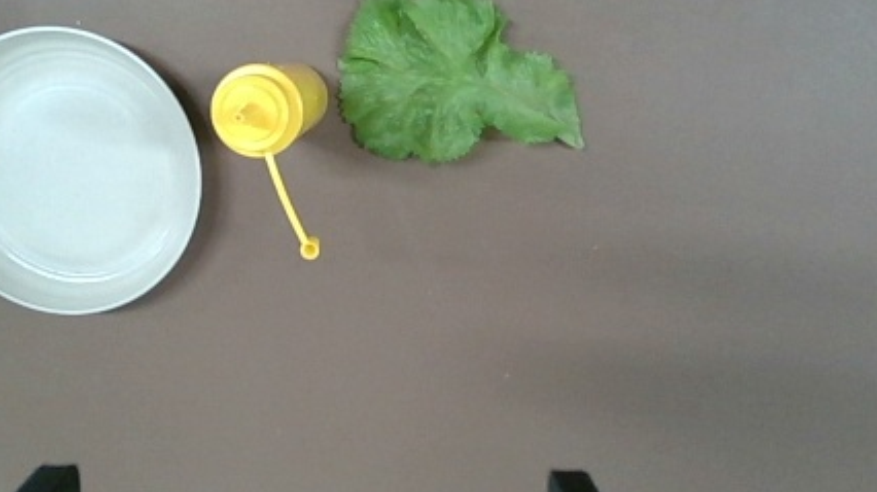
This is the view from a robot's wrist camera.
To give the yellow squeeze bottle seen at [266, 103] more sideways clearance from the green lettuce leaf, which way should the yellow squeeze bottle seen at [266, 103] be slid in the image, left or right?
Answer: left
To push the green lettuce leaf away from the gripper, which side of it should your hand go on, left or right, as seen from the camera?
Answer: left
